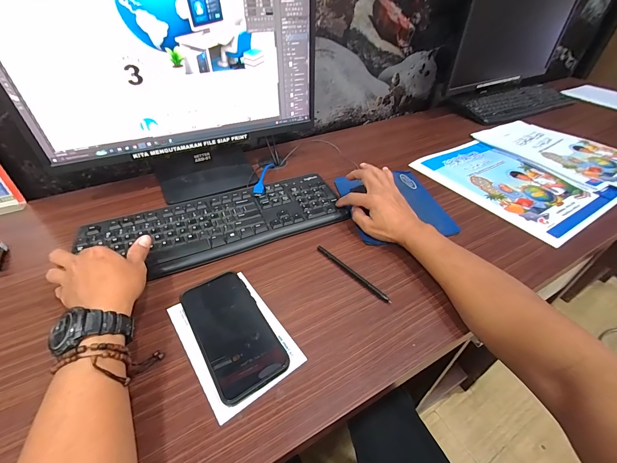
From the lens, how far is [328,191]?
1.819ft

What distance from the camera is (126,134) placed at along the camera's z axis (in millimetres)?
505

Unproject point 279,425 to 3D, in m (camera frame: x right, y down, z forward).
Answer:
(-0.029, 0.191, 0.282)

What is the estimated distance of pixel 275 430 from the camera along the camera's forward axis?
0.917ft

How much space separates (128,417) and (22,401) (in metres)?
0.144

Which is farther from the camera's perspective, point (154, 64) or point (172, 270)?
point (154, 64)

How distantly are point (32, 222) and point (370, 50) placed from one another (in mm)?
845

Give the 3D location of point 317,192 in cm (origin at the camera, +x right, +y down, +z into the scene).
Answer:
(1.8, -7.5, 55.0)

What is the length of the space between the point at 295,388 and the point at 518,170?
67.9 centimetres

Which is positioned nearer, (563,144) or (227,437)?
(227,437)

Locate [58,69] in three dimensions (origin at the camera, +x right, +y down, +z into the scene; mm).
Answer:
(-368, -239, 423)

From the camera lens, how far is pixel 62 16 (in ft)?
1.293

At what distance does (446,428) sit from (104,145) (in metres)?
1.212

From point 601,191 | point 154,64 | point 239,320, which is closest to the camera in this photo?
point 239,320

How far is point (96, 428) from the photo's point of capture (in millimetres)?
226

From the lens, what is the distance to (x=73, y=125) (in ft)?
1.529

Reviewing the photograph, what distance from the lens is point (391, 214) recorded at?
0.440 m

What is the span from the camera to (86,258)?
33.8 centimetres

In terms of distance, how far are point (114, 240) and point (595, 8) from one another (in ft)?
6.263

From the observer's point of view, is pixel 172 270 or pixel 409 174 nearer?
pixel 172 270

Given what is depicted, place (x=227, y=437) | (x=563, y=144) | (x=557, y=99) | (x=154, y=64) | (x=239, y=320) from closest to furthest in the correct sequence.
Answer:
(x=227, y=437) → (x=239, y=320) → (x=154, y=64) → (x=563, y=144) → (x=557, y=99)

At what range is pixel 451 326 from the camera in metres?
0.364

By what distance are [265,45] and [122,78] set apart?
0.801 ft
